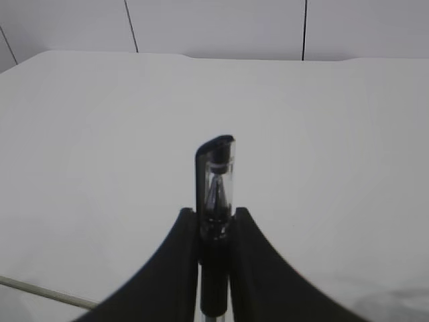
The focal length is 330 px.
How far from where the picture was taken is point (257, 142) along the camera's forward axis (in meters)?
0.464

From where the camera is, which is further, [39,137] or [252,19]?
[252,19]

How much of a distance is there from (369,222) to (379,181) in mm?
67

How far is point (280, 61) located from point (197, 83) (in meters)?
0.183

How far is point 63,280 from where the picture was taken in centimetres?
31.6

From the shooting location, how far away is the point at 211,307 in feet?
0.365

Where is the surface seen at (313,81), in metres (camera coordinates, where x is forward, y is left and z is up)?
(0.594, -0.175, 0.121)

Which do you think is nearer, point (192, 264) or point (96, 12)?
point (192, 264)

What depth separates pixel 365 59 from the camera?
0.642m

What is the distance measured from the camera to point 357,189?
1.215ft

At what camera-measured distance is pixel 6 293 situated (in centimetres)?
31.0

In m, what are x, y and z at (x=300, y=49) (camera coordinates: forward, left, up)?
(0.672, -0.172, 0.200)

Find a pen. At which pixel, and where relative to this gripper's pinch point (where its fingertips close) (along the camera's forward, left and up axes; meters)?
(216, 176), offset (-0.018, -0.001, 0.017)

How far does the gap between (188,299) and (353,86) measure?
56.4 centimetres

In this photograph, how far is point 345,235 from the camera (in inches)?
12.72

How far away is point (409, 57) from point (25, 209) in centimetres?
68.3

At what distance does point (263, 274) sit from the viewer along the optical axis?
3.00 inches

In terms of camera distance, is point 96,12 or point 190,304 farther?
point 96,12
